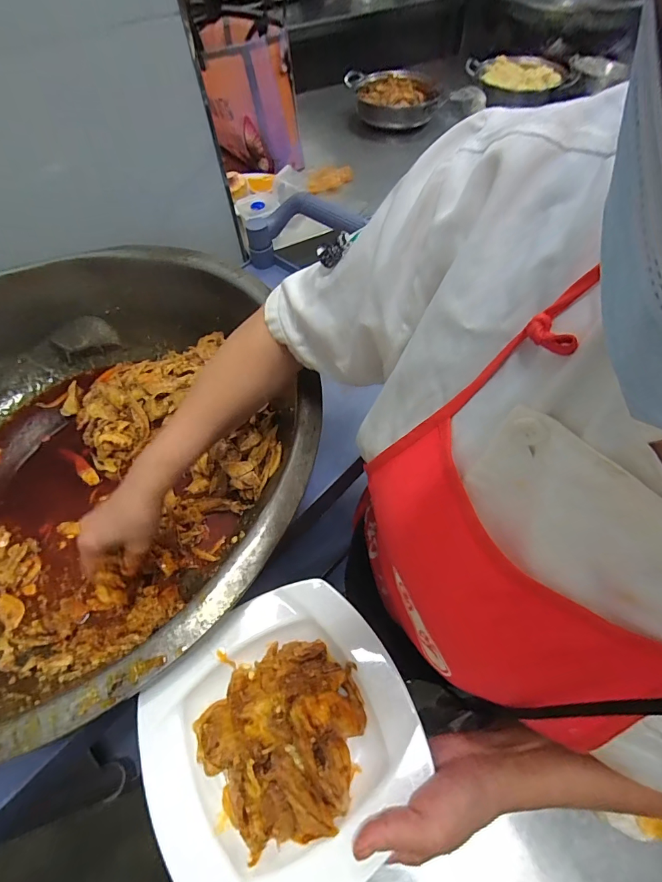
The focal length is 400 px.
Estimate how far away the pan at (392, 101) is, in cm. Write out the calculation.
Opposite edges: (346, 87), (439, 88)
True size ≈ 24.5 cm
Size in the image = √((439 − 346)² + (88 − 87)²) = 93 px
Distance from the camera = focal length × true size ÷ size in the image = 400 × 24.5 ÷ 93 = 105.4 cm
